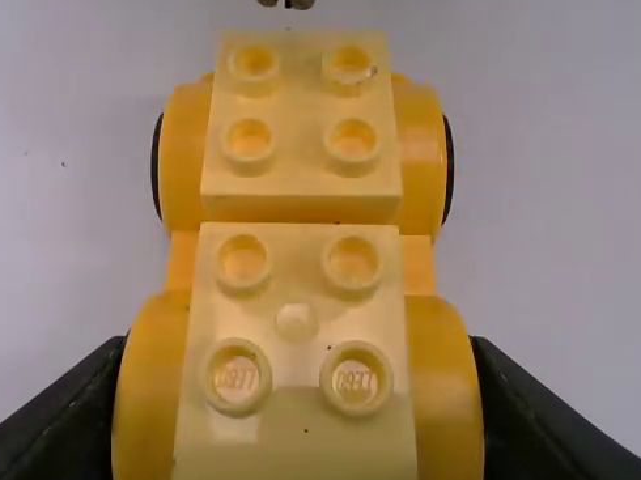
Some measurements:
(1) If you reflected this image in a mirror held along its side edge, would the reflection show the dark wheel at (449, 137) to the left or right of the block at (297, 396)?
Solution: Left.
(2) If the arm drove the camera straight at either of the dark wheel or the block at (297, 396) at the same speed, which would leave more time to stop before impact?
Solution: The dark wheel.
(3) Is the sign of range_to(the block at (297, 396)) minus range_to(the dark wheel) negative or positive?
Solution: Negative.
